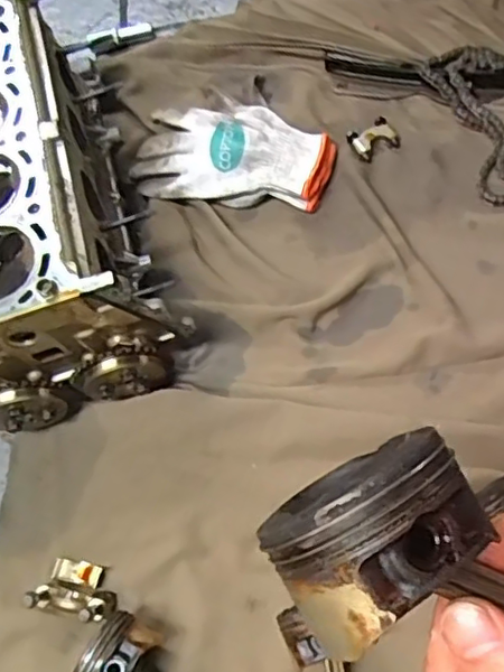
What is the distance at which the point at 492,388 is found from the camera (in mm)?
582

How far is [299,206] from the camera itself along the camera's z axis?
687mm

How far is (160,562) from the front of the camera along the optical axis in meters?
0.557

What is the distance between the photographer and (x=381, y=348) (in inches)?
24.17

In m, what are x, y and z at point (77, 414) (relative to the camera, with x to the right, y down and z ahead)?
(-0.162, 0.075, 0.635)

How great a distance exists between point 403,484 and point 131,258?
0.475m

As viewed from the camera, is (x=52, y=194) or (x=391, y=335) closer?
(x=52, y=194)

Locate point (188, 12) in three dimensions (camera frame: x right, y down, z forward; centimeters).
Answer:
(-7.1, -37.6, 80.2)

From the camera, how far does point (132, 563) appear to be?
566 mm

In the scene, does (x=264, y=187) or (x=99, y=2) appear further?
(x=99, y=2)

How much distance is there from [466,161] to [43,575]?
0.562 m

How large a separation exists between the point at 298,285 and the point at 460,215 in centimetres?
17.7

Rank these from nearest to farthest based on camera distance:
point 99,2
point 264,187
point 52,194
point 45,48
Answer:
point 52,194
point 45,48
point 264,187
point 99,2

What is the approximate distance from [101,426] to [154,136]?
1.035 ft

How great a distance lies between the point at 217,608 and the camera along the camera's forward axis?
0.542 meters

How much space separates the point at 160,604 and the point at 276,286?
0.311 meters

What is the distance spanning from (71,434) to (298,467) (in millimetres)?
214

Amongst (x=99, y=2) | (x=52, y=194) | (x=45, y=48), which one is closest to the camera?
(x=52, y=194)

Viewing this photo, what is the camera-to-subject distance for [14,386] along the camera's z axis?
0.577 metres

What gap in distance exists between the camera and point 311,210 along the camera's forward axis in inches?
26.96

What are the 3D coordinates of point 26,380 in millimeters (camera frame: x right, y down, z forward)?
(-191, 39, 584)

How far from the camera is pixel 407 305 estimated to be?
62.7 cm
